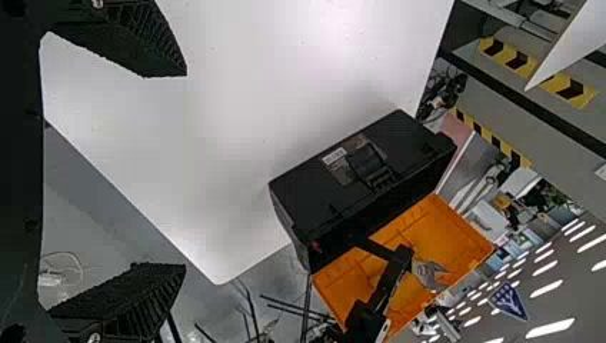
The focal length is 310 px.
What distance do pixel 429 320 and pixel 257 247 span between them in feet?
11.43

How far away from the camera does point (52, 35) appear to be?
25.2 centimetres

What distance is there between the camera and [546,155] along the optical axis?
87.17 inches

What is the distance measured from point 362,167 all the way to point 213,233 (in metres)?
0.31

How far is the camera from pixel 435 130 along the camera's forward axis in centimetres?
295.0

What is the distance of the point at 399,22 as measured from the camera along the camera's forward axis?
0.48 meters

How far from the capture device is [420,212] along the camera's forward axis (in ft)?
2.47

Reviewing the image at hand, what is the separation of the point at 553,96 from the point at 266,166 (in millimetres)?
2286

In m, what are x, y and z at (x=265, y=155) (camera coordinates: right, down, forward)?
(-0.064, -0.025, 0.520)

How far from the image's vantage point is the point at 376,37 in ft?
1.56

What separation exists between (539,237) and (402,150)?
35.478ft

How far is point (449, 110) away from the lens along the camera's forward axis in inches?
108.75

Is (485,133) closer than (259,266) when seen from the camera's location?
Yes

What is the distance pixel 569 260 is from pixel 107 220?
9.30m

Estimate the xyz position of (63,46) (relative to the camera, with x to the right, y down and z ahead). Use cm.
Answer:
(-20.4, -10.6, 26.1)

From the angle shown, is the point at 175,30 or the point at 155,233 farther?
the point at 155,233

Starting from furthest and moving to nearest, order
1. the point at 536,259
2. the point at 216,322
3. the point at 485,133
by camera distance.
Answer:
the point at 536,259
the point at 216,322
the point at 485,133

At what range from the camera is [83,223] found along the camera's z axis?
141.0 centimetres

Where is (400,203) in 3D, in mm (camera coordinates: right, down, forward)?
(224, 77, 712)

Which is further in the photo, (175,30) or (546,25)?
(546,25)

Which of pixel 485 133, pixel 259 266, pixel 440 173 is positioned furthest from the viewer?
pixel 259 266

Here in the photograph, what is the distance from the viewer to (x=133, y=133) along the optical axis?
356 millimetres

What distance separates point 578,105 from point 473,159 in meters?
2.91
